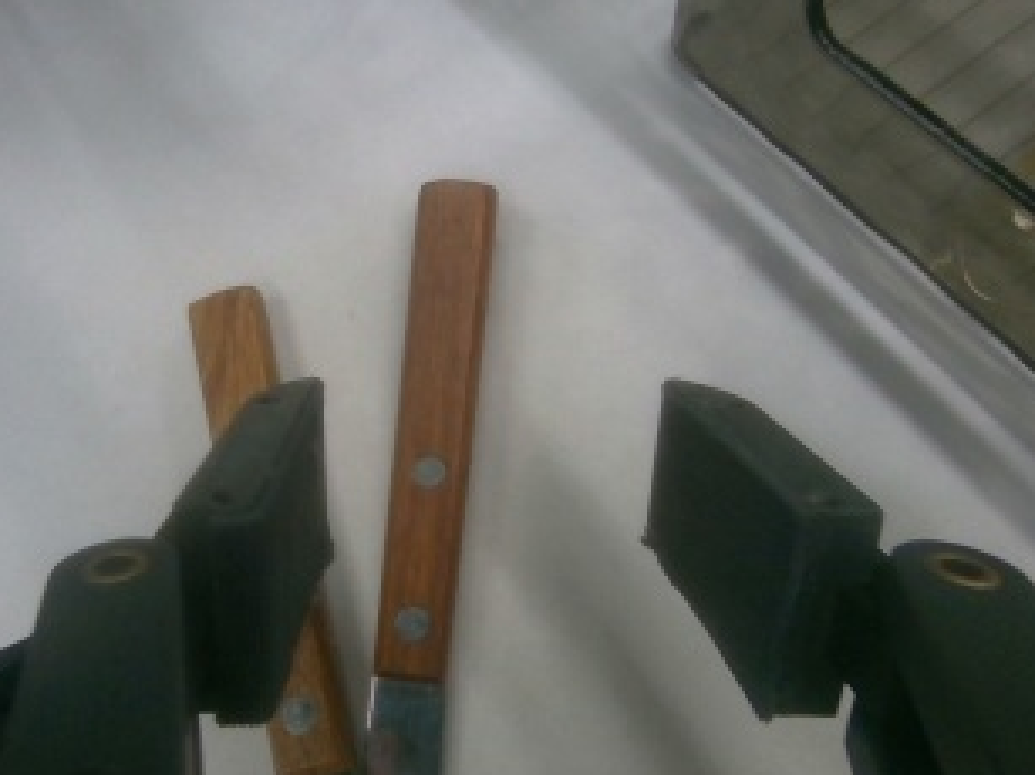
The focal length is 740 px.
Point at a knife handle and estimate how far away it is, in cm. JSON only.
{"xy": [453, 224], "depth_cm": 14.9}
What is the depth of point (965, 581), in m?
0.07
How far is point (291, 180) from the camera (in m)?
0.18
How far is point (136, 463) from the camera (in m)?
0.16
